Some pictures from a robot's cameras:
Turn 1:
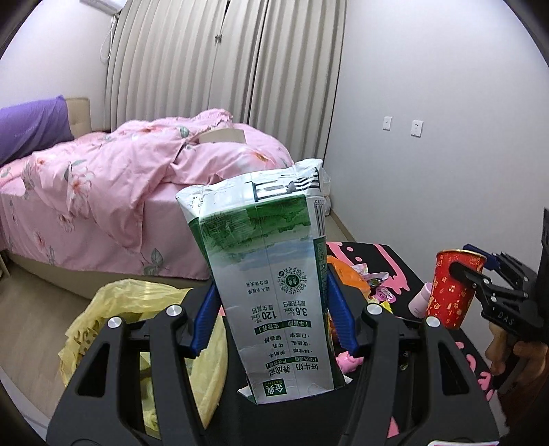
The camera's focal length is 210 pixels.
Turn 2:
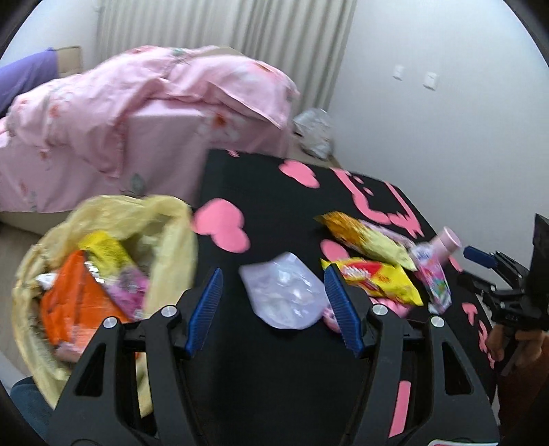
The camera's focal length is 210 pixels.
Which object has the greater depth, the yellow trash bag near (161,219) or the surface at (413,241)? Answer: the surface at (413,241)
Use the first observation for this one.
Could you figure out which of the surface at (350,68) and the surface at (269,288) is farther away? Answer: the surface at (350,68)
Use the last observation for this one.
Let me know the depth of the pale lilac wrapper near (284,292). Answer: 19.5 cm
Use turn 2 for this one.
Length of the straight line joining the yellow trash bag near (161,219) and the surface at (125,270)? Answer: 7.5 cm
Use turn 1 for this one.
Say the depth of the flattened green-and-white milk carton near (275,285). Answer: 9.7 cm
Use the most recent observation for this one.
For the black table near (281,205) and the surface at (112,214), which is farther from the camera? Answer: the black table near (281,205)
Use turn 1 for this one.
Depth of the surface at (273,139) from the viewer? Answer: 97.3 cm
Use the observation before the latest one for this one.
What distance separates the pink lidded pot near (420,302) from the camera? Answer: 33.8 cm
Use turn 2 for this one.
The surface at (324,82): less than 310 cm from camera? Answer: yes
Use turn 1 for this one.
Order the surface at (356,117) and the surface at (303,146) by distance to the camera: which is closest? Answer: the surface at (356,117)
